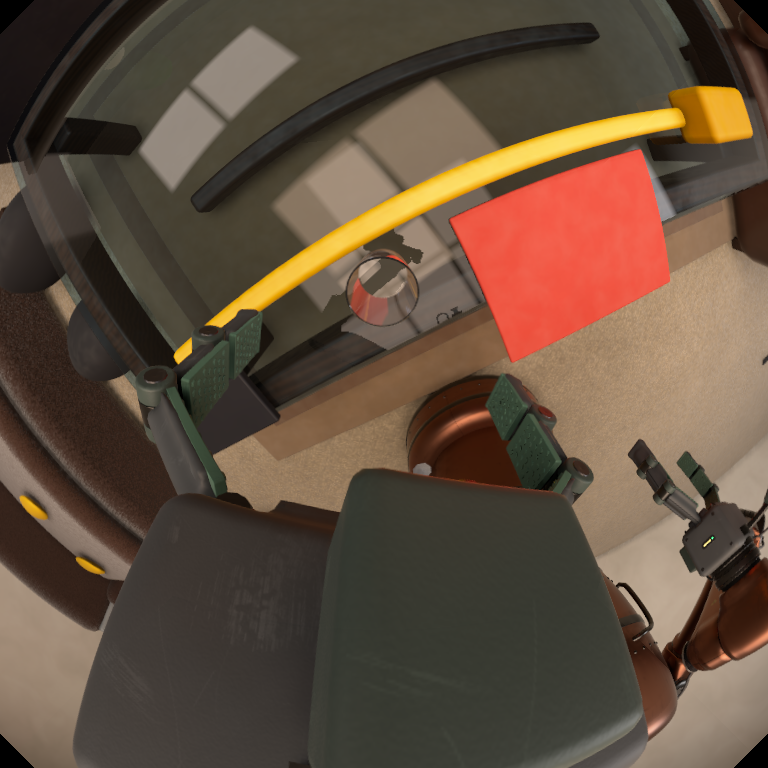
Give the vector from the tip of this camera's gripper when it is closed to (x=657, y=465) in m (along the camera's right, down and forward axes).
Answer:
(0.302, 0.103, 0.072)

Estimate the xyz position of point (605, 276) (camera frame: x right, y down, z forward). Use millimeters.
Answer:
(343, -166, 380)

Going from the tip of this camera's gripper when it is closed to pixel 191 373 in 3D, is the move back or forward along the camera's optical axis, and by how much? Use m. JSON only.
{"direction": "back", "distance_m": 0.075}

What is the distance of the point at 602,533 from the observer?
167.7cm

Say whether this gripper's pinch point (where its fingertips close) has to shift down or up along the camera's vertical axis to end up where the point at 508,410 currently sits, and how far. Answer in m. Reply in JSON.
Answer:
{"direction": "down", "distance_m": 0.027}

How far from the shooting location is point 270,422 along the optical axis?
20.08 inches

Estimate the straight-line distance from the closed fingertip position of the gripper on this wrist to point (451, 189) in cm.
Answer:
27.5

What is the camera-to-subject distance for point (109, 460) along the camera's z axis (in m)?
0.892

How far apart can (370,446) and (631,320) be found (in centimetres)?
111.2

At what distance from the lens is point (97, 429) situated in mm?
888

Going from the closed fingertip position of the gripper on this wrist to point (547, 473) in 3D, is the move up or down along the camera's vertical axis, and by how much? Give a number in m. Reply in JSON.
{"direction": "down", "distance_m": 0.051}

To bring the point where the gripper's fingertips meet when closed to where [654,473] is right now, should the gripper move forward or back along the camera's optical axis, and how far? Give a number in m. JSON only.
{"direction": "forward", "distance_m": 0.068}

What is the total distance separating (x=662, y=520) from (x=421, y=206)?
3.021 m

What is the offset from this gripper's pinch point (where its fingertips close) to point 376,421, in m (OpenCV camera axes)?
(-0.026, 0.147, 0.938)

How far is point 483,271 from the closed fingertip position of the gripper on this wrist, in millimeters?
291

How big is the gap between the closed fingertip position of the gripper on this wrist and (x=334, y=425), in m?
0.956

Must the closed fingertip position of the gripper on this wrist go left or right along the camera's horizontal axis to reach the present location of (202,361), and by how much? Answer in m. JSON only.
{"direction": "left", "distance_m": 0.067}

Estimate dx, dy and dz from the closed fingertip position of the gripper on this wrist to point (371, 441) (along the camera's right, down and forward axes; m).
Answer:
(-0.046, 0.229, 0.988)

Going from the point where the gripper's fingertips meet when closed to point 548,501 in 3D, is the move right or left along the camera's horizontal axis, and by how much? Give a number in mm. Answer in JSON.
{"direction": "right", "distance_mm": 23}

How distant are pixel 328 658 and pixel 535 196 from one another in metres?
0.462
